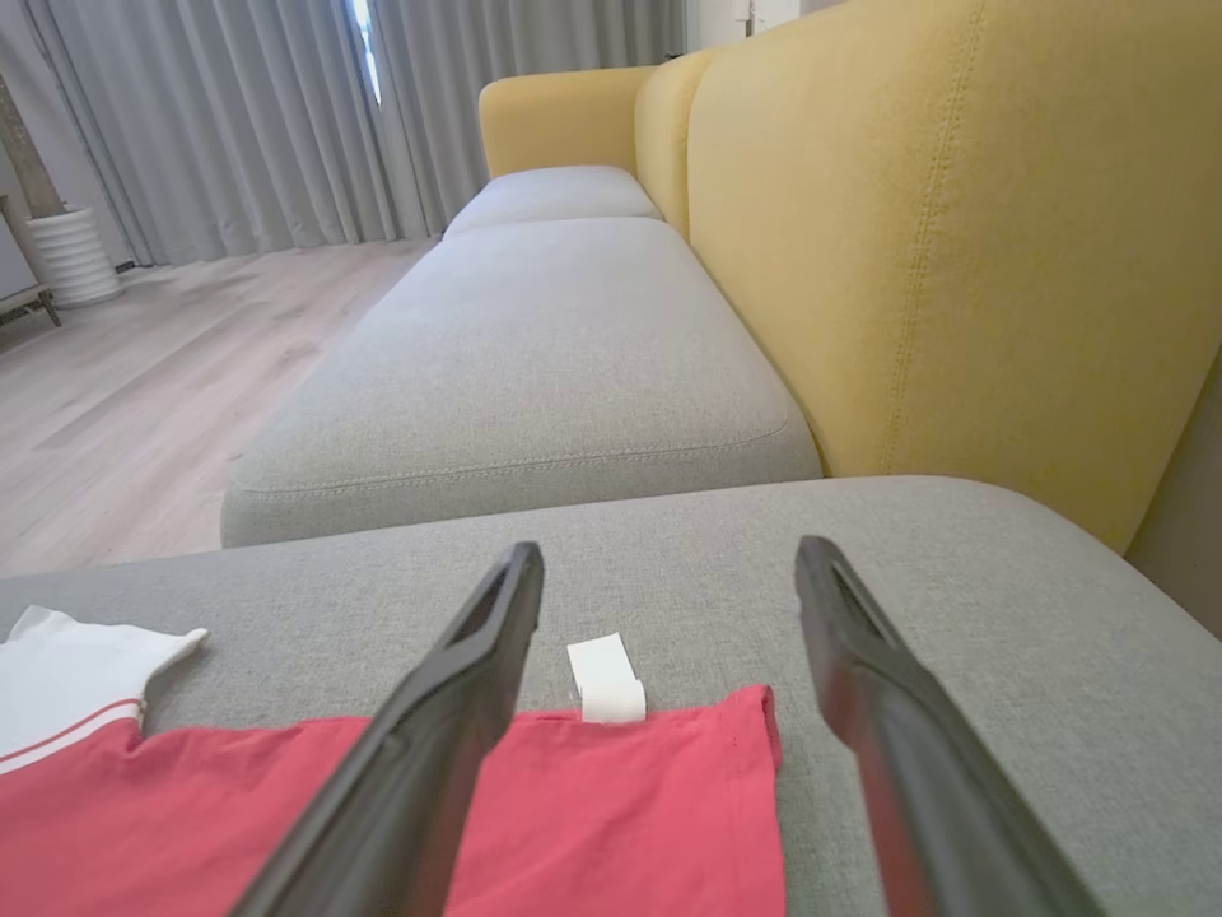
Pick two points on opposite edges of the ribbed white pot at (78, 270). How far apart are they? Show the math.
Actual size ≈ 34.0 cm
Endpoints: (60, 216), (89, 303)
Size in the image = √((89 − 60)² + (303 − 216)²) = 92 px
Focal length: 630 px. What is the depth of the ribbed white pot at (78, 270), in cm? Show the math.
Depth = focal length × actual size / size in the image = 630 × 34.0 / 92 = 232.8 cm
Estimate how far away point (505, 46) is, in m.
2.88
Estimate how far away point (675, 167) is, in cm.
145.0
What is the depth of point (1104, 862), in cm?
20.6
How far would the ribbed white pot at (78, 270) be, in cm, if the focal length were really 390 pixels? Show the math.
Depth = focal length × actual size / size in the image = 390 × 34.0 / 92 = 144.1 cm
